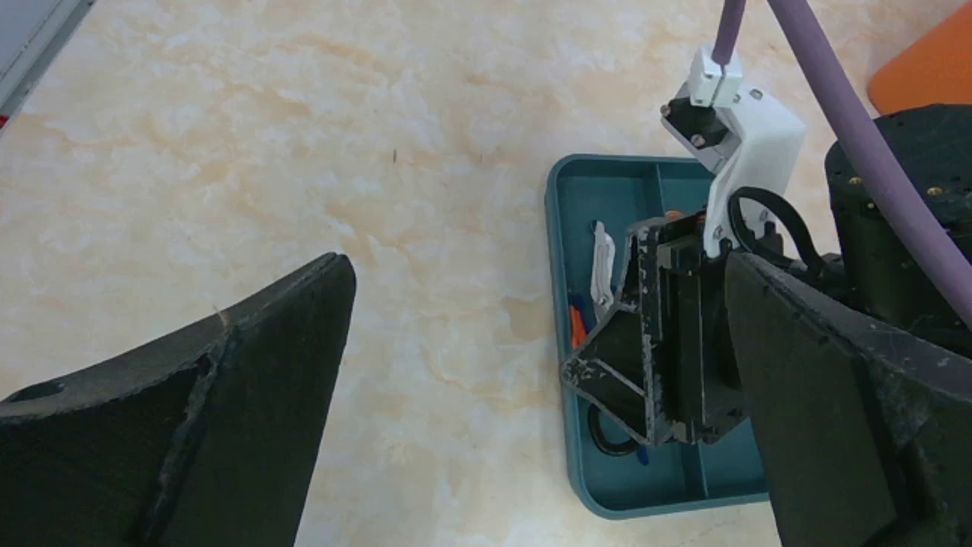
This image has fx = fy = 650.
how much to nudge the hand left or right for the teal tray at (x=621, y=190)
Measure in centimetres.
Right by 5.9 cm.
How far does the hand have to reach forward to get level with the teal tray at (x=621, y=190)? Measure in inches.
8.3 in.
